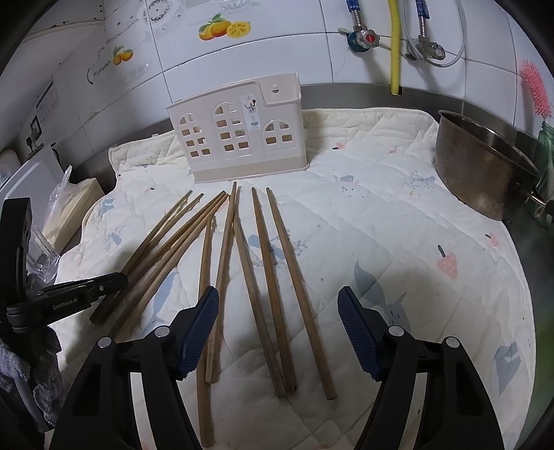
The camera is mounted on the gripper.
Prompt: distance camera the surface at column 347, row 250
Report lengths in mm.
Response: 187 mm

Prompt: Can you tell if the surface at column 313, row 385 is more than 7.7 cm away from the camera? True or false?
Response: True

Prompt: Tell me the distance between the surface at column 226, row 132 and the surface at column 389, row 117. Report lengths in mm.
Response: 295 mm

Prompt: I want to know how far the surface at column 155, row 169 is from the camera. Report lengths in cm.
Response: 40.6 cm

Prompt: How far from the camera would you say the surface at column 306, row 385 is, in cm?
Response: 11.3 cm

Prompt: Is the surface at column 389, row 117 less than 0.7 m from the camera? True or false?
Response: True

